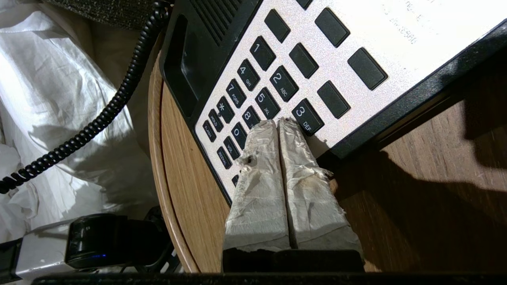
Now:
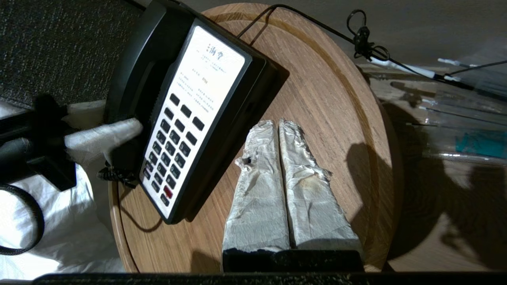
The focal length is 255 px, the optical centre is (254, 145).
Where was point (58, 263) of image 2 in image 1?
[100, 187]
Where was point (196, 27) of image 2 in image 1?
out of view
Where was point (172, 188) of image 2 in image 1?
hidden
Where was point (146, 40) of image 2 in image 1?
out of view
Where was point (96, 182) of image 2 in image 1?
[135, 107]
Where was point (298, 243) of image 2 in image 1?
on the gripper
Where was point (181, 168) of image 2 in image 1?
hidden
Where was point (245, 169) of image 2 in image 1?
on the gripper
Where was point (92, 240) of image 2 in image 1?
[134, 168]
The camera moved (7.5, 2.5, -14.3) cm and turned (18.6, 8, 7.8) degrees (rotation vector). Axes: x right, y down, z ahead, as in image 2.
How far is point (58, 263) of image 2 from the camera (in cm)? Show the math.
Same point in image 1: (100, 187)
Lens distortion: small
Corrected for the turn = (100, 187) rotated by (-18.6, -8, -7.8) degrees = (35, 321)
Shift in y = 321 - 263 = 58 px
Pixels from centre = 321 - 145 = 176 px
Depth = (focal length * move down - pixels from centre * move ahead) / shift = (255 * 2.5 - 176 * (-14.3)) / 58 = (637.5 - (-2516.8)) / 58 = 3154.3 / 58 = 54.4 cm
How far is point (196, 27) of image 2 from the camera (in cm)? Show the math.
Same point in image 1: out of view, so can't triangulate
Estimated depth ≈ 23.4 cm
